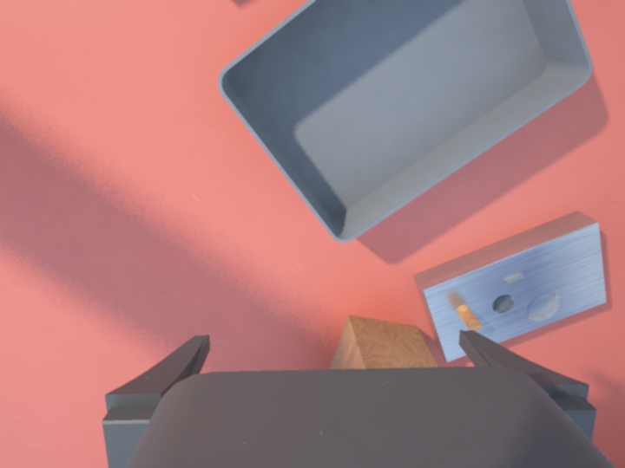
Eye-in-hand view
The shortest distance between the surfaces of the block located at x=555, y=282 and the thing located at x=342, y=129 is 7.5 cm.
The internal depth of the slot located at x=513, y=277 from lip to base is 0.4 cm.
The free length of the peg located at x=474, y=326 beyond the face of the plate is 1.9 cm.
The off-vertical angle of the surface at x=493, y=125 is 0°.
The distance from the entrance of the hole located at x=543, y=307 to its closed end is 0.5 cm.
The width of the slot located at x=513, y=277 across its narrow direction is 0.7 cm.
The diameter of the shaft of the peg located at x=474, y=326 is 0.9 cm.
